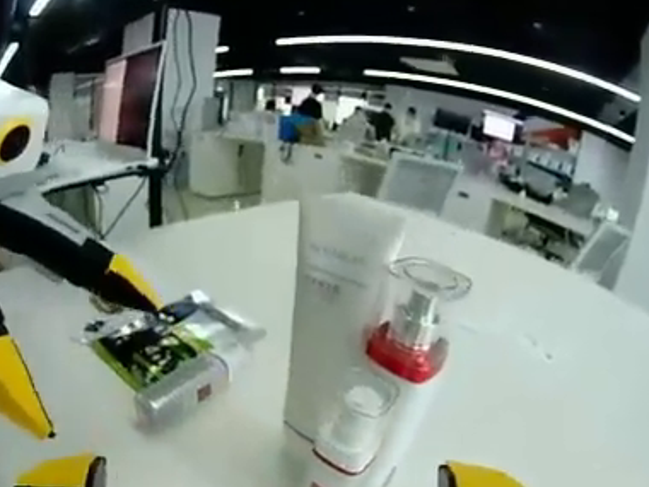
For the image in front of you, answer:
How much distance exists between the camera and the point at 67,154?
2.413ft

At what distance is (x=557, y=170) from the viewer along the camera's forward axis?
178.45 inches

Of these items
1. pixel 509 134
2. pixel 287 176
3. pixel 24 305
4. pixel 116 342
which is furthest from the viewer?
pixel 509 134

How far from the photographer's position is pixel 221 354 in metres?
0.30

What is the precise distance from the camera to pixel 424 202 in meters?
1.95

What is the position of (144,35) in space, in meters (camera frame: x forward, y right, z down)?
(3.638, -2.130, -2.780)

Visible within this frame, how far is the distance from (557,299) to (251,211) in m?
0.72

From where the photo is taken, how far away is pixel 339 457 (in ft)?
0.48

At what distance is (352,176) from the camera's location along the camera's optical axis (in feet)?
9.04

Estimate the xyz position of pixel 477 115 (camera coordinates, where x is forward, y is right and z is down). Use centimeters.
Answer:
(484.1, 230.8, -196.2)

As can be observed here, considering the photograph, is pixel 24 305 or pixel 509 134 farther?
pixel 509 134

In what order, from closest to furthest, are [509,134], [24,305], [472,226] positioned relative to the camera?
[24,305] → [472,226] → [509,134]

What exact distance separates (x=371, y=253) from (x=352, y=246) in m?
0.01

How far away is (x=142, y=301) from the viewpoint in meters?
0.19

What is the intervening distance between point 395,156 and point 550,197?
1.91 m

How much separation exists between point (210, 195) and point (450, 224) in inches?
127.56

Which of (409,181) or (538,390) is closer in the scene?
(538,390)

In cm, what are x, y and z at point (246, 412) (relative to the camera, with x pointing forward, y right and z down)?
(26.9, -6.2, 13.9)

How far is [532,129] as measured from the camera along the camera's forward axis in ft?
15.24

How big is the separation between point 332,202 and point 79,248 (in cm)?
14.6

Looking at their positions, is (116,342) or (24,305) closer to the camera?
(116,342)

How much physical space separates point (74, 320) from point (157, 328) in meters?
0.11

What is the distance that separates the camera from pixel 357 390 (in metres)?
0.15
